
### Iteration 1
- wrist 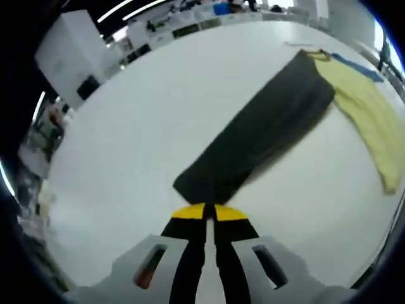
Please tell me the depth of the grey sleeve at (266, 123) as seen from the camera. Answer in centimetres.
around 15.7 centimetres

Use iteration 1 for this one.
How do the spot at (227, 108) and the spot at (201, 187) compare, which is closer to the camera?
the spot at (201, 187)

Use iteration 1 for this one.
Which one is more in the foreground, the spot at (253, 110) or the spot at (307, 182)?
the spot at (307, 182)


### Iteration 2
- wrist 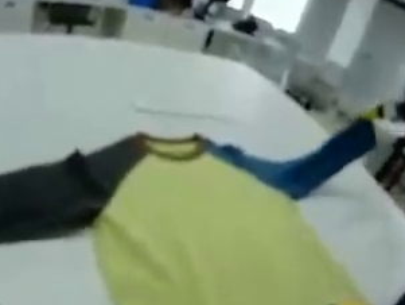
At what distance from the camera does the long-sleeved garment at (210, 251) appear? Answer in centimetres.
around 35.3 centimetres

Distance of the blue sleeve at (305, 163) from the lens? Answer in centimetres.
around 55.9 centimetres

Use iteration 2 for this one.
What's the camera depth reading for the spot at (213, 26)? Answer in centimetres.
around 257.4 centimetres

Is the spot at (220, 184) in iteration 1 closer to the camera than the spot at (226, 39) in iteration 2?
yes


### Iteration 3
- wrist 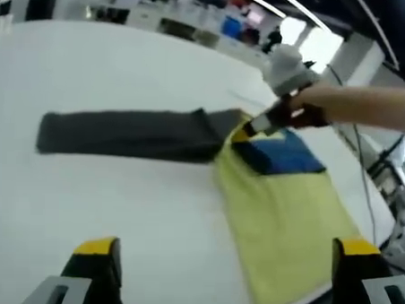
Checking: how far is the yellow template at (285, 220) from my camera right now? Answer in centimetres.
around 27.9 centimetres

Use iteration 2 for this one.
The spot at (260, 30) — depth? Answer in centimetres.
around 333.3 centimetres

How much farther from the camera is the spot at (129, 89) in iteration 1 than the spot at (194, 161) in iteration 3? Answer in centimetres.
7.1 centimetres

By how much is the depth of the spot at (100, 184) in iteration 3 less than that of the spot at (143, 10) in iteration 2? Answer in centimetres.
196.1 centimetres

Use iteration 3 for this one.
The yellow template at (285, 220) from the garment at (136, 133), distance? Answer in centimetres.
around 28.2 centimetres

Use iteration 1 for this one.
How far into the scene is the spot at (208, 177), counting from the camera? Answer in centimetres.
around 15.0 centimetres

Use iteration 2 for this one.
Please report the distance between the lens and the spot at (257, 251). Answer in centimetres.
around 38.3 centimetres

